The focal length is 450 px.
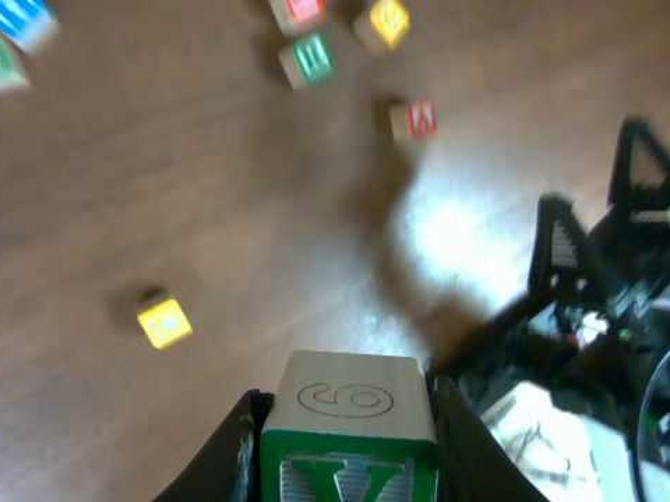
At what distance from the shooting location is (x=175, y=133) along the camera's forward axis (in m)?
0.36

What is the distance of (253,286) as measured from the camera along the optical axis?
40.8cm

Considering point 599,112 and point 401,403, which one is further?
point 599,112

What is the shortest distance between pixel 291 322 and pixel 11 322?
0.720ft

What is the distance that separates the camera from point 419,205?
47.5 cm

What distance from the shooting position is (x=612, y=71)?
22.78 inches

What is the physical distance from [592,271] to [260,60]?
30.3 centimetres

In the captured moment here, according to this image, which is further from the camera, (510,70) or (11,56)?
(510,70)

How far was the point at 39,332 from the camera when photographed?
33.9 cm

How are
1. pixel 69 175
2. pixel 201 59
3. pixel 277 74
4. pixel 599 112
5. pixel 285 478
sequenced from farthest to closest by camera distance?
pixel 599 112 → pixel 277 74 → pixel 201 59 → pixel 69 175 → pixel 285 478

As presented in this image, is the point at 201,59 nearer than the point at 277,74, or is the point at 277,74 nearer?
the point at 201,59

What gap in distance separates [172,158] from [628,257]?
35.6 centimetres

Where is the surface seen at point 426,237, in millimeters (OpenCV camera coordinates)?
(98, -14, 486)

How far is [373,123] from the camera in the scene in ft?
1.43

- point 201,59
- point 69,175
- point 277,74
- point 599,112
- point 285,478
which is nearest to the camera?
point 285,478

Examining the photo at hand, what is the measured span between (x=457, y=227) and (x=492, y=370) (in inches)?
6.70

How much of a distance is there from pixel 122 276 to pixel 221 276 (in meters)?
0.08

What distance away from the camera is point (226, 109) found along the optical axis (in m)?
0.37

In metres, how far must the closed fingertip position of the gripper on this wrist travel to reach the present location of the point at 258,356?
0.34

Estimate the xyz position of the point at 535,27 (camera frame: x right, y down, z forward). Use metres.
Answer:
(0.227, -0.254, 0.509)

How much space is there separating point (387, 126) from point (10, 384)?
382mm

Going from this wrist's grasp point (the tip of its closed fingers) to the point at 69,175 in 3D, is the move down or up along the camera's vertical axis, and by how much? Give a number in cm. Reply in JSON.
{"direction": "up", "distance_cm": 9.0}

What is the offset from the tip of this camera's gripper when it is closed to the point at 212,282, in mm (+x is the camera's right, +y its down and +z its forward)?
(-105, -7, 296)

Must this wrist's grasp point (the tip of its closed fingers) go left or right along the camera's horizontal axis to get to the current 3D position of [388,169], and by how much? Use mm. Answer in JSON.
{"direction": "right", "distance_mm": 54}

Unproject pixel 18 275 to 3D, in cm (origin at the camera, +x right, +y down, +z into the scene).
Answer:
(-22.9, 1.8, 32.7)

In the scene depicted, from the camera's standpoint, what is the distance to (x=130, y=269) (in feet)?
1.18

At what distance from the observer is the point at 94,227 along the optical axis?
1.130 feet
